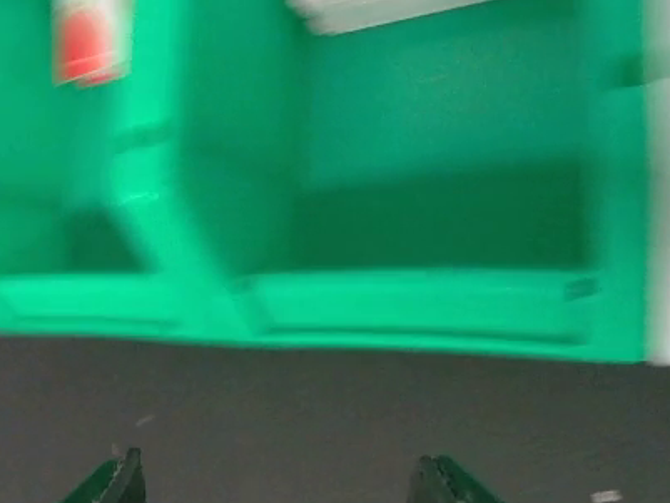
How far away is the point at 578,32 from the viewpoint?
207mm

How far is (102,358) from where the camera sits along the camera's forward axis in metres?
0.27

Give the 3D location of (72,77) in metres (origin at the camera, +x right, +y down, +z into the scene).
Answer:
(-0.113, -0.075, 0.272)

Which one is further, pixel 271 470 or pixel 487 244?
pixel 271 470

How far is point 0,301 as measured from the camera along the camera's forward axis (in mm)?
246

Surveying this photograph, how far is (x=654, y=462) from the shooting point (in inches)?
7.46

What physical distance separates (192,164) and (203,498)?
0.14m

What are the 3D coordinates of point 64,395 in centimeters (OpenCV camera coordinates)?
(-12.1, 6.4, 27.9)

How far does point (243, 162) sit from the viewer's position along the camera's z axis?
0.663 feet

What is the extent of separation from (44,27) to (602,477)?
0.27 metres

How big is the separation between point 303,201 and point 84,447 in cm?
14.5

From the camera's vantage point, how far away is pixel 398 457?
0.713 feet

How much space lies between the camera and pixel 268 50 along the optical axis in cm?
21.7

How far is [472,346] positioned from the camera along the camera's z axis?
18.1cm

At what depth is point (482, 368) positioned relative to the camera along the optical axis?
0.21m

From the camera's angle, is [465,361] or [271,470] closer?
[465,361]

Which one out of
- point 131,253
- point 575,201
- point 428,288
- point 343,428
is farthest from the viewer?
point 131,253

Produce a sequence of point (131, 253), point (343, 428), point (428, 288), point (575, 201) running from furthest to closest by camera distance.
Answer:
point (131, 253) > point (343, 428) > point (575, 201) > point (428, 288)

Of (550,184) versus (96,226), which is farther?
(96,226)

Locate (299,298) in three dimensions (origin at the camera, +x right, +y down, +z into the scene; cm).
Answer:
(-1.1, 1.4, 19.0)

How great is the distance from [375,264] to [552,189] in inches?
2.35

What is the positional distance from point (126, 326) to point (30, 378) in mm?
95

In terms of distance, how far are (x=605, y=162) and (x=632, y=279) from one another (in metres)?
0.03
